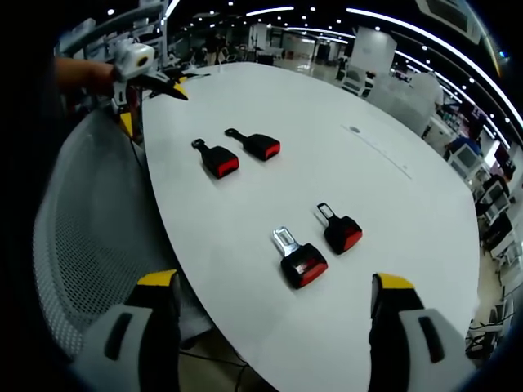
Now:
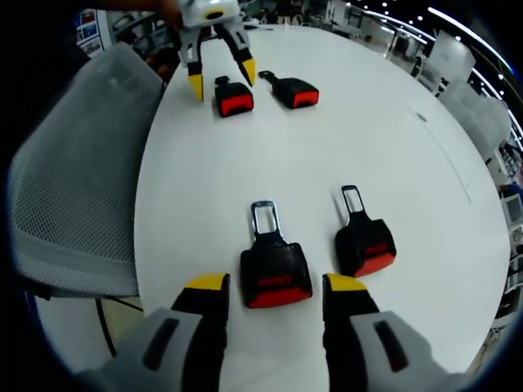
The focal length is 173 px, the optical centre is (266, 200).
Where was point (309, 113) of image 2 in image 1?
[277, 159]
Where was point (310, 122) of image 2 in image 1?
[280, 168]
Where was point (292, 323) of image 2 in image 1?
[324, 289]
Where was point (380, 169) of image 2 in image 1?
[334, 185]
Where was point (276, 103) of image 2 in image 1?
[250, 157]
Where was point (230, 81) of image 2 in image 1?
[207, 144]
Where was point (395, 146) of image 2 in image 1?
[340, 164]
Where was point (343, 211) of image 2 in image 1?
[322, 219]
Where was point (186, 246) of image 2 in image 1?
[240, 272]
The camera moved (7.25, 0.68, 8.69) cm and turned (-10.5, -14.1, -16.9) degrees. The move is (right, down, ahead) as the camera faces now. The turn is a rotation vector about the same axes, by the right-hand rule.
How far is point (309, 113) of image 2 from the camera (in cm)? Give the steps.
Match in image 1: (277, 159)
Lens distortion: too large to triangulate
Depth by eye ≈ 22.7 cm
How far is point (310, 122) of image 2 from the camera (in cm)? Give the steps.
Match in image 1: (280, 168)
Lens distortion: too large to triangulate
Depth by eye ≈ 21.6 cm
